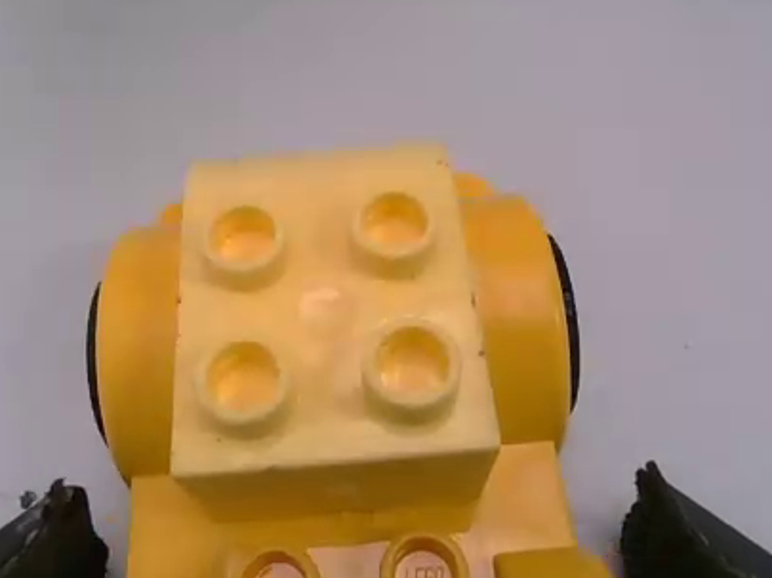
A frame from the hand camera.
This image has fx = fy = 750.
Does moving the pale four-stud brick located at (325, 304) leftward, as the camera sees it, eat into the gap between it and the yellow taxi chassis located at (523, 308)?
no
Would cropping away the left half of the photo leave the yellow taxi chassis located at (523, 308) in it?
yes
